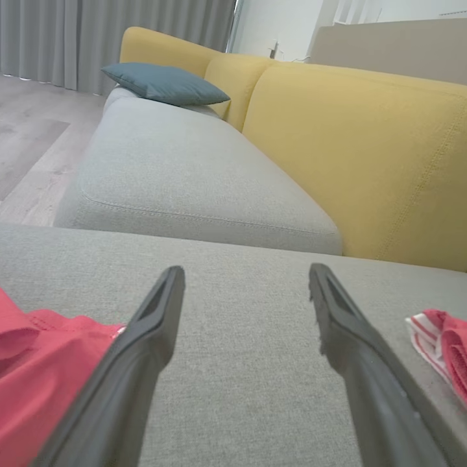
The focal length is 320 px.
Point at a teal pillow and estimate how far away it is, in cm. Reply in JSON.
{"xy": [168, 85], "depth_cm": 146.9}
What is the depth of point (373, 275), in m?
0.441
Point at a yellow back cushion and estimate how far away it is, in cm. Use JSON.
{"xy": [404, 150], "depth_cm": 62.2}
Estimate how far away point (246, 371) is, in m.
0.229
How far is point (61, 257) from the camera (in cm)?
29.7
